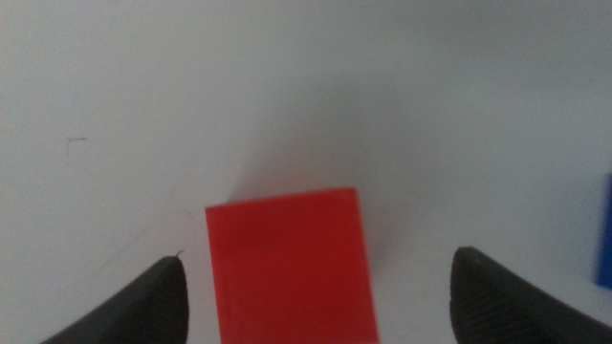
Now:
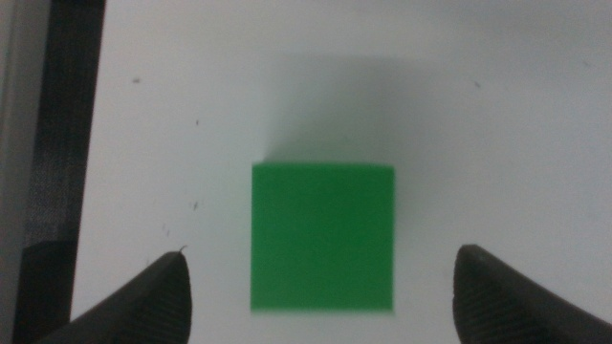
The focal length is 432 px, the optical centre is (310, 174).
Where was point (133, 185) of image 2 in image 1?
out of view
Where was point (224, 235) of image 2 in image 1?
out of view
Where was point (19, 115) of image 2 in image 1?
out of view
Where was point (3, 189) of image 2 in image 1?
out of view
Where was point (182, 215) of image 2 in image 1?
out of view
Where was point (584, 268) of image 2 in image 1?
out of view
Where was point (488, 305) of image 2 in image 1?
on the gripper
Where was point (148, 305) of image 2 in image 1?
on the gripper
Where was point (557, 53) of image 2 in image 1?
out of view
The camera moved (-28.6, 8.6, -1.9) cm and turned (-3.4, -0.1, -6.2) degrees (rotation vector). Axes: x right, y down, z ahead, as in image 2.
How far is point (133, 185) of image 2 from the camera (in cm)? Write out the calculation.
Match in image 1: out of view, so can't triangulate
Depth by eye ≈ 19.6 cm
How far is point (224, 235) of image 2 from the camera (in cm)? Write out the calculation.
Match in image 1: out of view, so can't triangulate
Depth by eye ≈ 19.8 cm
